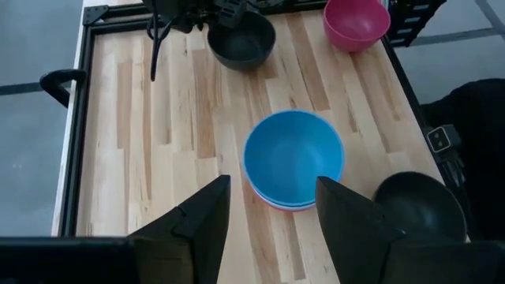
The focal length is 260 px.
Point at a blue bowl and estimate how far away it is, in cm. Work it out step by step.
Location: (293, 151)
Edges: (255, 189), (329, 124)
Apparent size = √((329 − 255)² + (189 − 124)²) = 98 px
Actual size ≈ 15.2 cm
Depth = focal length × actual size / apparent size = 260 × 15.2 / 98 = 40.3 cm
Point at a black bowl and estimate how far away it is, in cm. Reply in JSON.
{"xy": [413, 196], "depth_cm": 47.0}
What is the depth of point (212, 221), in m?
0.078
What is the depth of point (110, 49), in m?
0.641
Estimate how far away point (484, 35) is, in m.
1.846
